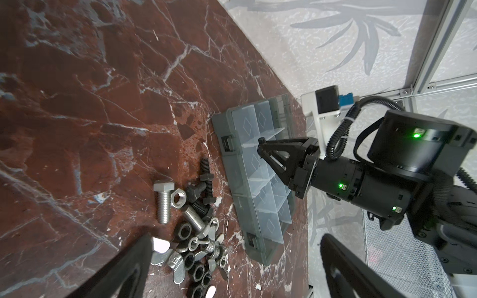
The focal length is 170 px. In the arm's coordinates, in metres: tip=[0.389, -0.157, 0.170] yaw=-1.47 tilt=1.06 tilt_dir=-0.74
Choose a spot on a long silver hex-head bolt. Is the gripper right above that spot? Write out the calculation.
Long silver hex-head bolt: at (163, 186)
Going straight down, the gripper lands at: (123, 212)
Error right in the picture ≈ 0.031 m
Error up in the picture ≈ 0.025 m
Picture right, in the arm's axes = (cos(yaw), sin(yaw)) = (cos(-1.47), sin(-1.47)) = (0.101, -0.995)
Picture up, in the arm's axes = (-sin(yaw), cos(yaw)) = (0.995, 0.101)
Move = error right · picture right + error up · picture up = 0.031 · (0.101, -0.995) + 0.025 · (0.995, 0.101) = (0.028, -0.028) m
Goal = tip + move = (0.389, -0.157) + (0.028, -0.028) = (0.417, -0.185) m
Length of the move = √(0.028² + (-0.028)²) = 0.040 m
Lined up (within 0.02 m)? 0.040 ≥ 0.02, so no
